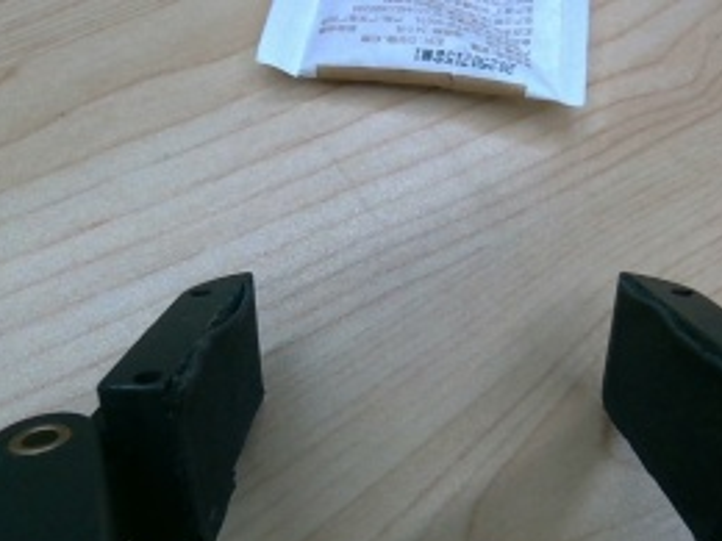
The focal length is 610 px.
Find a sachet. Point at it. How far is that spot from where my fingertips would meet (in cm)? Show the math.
Where the fingertips would meet: pixel (448, 344), depth: about 11.2 cm
Sachet: pixel (431, 48), depth: about 12.4 cm
Ahead = object depth - fingertip depth = 12.4 - 11.2 = 1.2 cm
Right of the fingertips: about -0.2 cm
Down from the fingertips: about -6.1 cm
Total distance = sqrt(ahead^2 + right^2 + down^2) = sqrt(1.2^2 + (-0.2)^2 + (-6.1)^2) = 6.2 cm
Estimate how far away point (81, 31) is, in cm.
13.0
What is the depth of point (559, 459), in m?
0.105
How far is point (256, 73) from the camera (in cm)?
12.9
